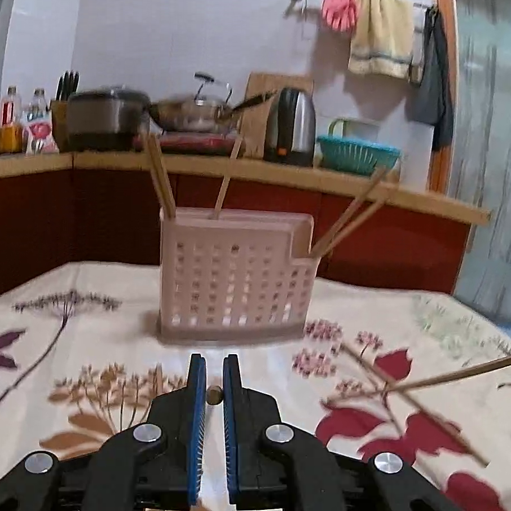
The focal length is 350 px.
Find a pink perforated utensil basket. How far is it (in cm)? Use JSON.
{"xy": [237, 273], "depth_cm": 37.5}
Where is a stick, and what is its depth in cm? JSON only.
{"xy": [444, 426], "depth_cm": 27.5}
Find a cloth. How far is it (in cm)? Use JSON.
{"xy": [384, 31], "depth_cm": 89.3}
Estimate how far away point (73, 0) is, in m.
1.261
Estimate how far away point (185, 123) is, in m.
1.001
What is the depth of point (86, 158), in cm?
92.5
